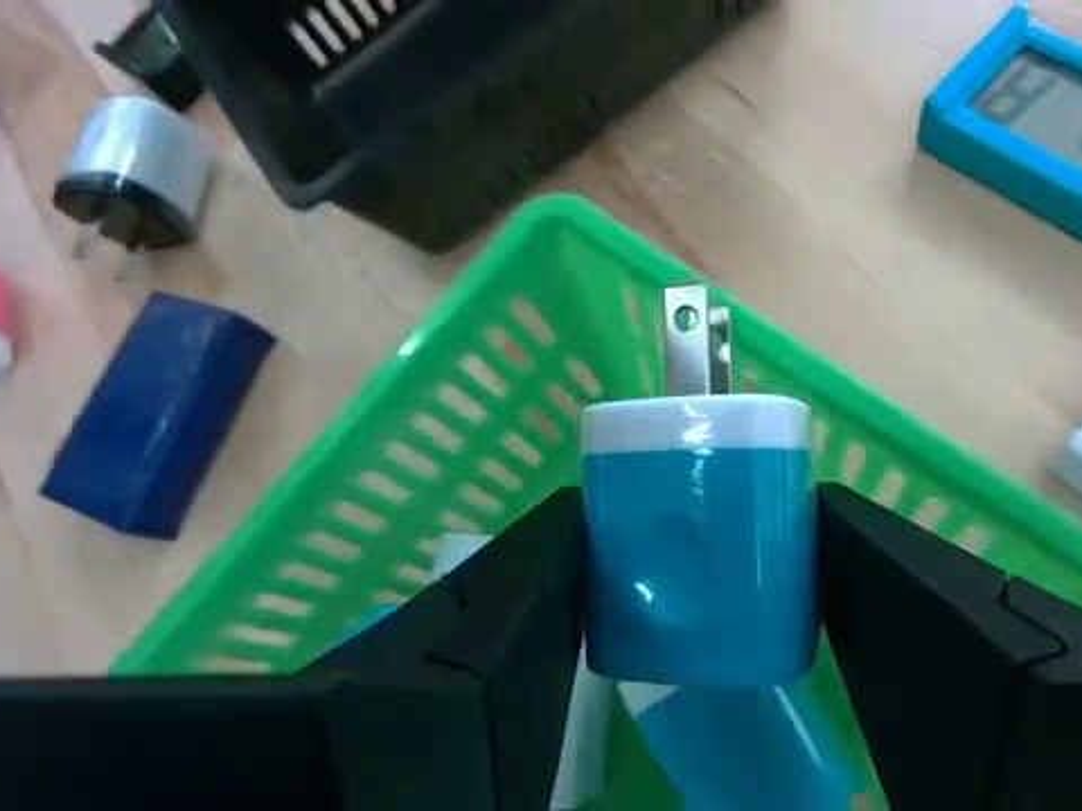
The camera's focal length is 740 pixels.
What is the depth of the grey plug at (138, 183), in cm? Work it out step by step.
Physical size ≈ 4.3 cm
Endpoints: (112, 239), (174, 111)
Size in pixels = √((174 - 112)² + (239 - 111)²) = 142 px
Distance from the camera = focal length × physical size / size in pixels = 740 × 4.3 / 142 = 22.4 cm
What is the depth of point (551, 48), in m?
0.16
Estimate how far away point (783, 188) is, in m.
0.19
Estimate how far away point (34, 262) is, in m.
0.25
